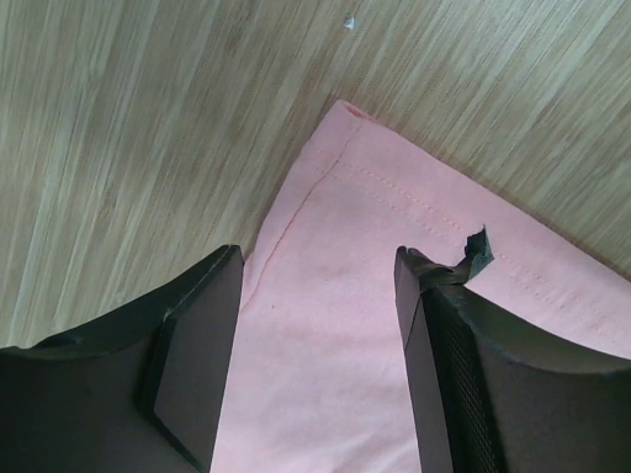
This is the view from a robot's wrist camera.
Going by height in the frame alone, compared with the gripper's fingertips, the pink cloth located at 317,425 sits lower.
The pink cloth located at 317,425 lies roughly 129 mm from the fingertips.
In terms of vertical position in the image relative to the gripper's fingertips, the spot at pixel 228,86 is further up.
